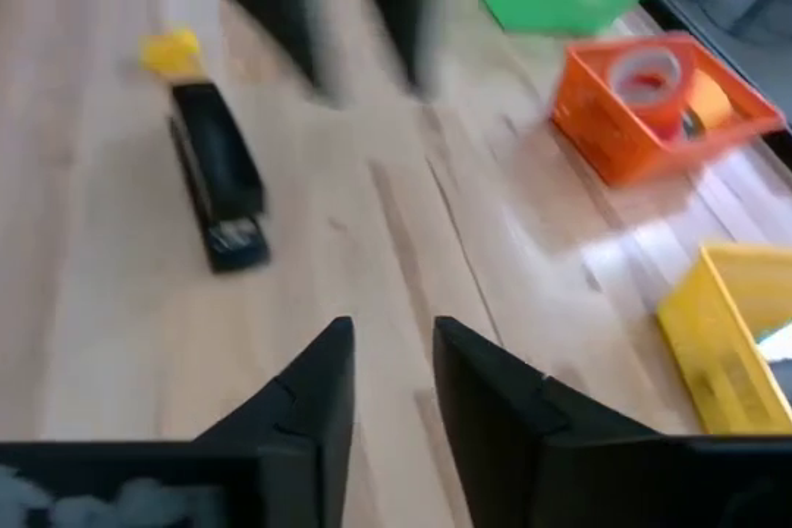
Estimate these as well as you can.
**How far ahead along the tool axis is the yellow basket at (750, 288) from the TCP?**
Approx. 17.1 cm.

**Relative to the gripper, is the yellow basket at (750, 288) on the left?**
No.

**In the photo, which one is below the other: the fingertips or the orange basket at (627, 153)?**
The fingertips.

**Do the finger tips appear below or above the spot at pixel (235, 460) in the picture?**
Above.

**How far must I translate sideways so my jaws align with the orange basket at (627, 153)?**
Right 17.9 cm.

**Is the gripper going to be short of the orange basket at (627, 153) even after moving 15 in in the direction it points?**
No.

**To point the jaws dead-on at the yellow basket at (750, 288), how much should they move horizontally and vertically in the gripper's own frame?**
Right 23.0 cm, down 6.1 cm.

